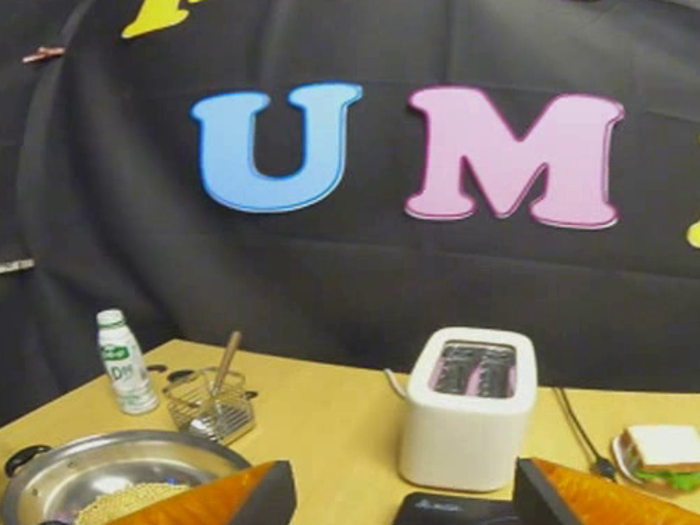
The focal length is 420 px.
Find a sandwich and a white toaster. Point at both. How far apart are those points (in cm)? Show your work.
Sandwich: pixel (670, 459), depth ~ 37.4 cm
White toaster: pixel (472, 382), depth ~ 40.5 cm
Difference in the image plane ~ 25.6 cm
Depth difference = 40.5 - 37.4 = 3.1 cm
Distance = sqrt(difference in the image plane**2 + depth difference**2) = sqrt(25.6**2 + 3.1**2) = 25.8 cm
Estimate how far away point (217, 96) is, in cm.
66.3
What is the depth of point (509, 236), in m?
0.697
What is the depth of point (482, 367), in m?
0.440
